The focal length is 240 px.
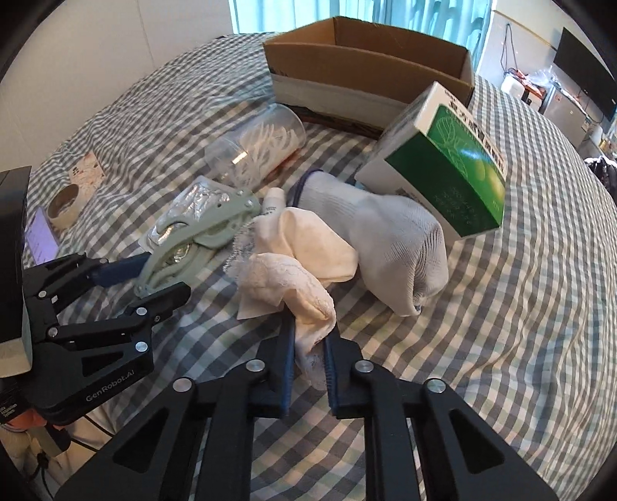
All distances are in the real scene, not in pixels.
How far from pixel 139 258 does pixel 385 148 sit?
199mm

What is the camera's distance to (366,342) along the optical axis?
0.146 meters

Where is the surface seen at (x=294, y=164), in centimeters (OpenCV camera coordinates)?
(-1.4, -9.4, 22.3)

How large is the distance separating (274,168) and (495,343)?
0.813 ft

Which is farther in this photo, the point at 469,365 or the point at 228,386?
the point at 469,365

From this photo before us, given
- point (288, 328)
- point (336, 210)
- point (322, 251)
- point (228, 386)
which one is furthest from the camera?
point (336, 210)

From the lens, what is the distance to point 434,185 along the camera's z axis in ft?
0.426

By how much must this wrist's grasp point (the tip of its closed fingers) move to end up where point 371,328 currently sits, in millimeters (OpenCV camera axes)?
(41, 10, 21)

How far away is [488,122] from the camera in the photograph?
0.857 ft

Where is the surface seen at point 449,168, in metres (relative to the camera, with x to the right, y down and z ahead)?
(0.082, -0.052, 0.113)

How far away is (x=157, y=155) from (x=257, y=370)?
0.886 feet

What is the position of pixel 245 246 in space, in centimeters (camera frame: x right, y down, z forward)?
(-3.6, -0.7, 13.5)

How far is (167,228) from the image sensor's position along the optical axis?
18.3 centimetres

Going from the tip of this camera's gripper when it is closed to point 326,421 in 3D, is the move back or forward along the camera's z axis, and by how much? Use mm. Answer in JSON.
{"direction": "back", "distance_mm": 18}

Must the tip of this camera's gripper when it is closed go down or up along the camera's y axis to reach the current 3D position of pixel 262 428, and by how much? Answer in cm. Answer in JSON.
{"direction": "down", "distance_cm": 6.1}

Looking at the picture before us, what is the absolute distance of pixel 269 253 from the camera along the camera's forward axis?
0.115 m

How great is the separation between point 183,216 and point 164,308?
0.295 ft

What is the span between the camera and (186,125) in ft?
0.764

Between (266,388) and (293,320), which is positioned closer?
(266,388)

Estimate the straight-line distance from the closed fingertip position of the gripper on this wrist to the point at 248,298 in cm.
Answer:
3.8

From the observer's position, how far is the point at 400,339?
147 millimetres

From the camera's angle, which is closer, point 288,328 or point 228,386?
point 228,386

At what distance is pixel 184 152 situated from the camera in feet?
0.725

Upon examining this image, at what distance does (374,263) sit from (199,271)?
12.2 centimetres

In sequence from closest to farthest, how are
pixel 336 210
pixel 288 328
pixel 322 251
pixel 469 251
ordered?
pixel 288 328 → pixel 322 251 → pixel 336 210 → pixel 469 251

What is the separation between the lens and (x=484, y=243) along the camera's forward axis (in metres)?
0.171

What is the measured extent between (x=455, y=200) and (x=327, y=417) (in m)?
0.152
